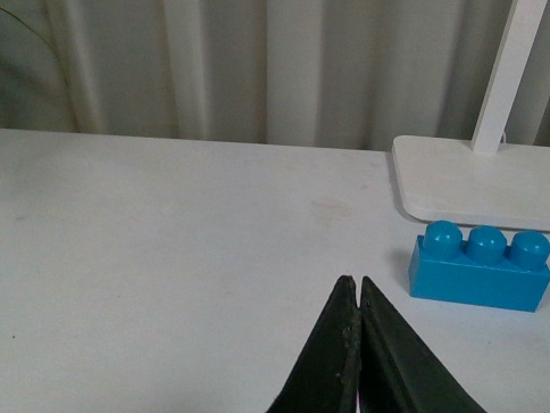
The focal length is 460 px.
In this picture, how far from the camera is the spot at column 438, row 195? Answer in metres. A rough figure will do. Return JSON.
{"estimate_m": 0.44}

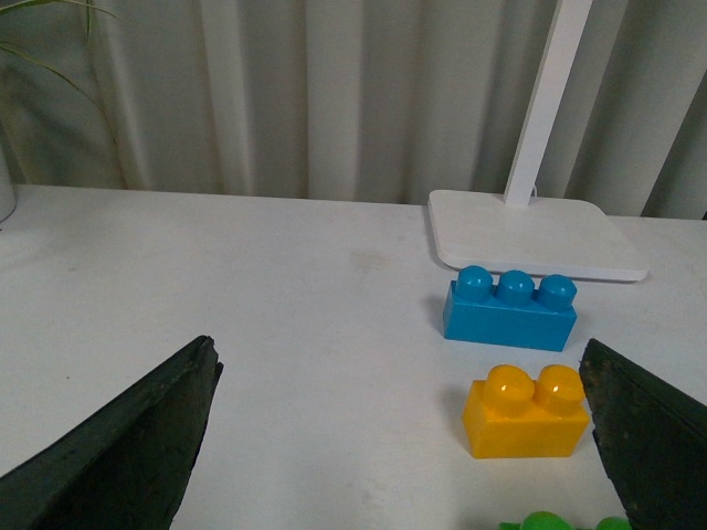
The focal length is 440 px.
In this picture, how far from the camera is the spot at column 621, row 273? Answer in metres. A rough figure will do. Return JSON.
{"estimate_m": 0.44}

